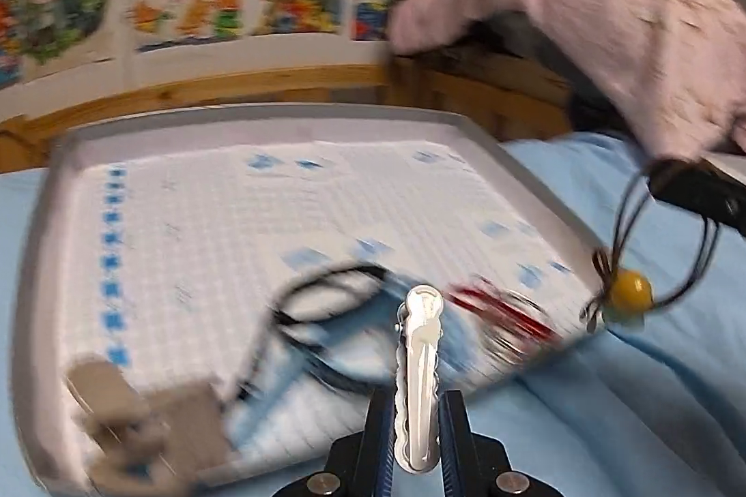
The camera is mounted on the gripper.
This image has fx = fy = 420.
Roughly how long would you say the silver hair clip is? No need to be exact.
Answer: 0.06 metres
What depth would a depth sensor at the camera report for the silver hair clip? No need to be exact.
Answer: 0.13 metres
